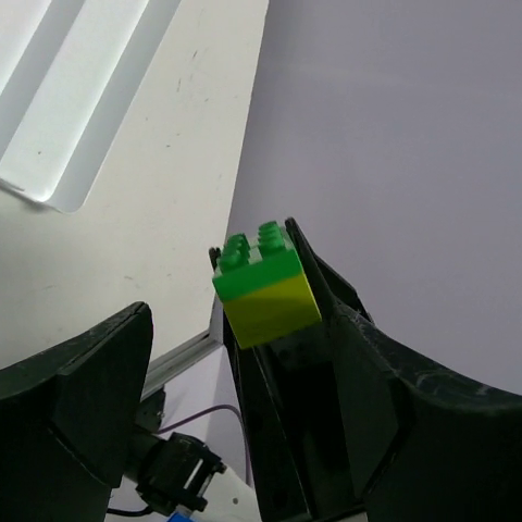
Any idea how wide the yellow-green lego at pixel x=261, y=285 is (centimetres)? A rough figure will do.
3
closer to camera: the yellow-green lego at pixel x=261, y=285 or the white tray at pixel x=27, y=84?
yellow-green lego
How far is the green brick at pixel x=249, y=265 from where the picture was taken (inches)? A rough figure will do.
6
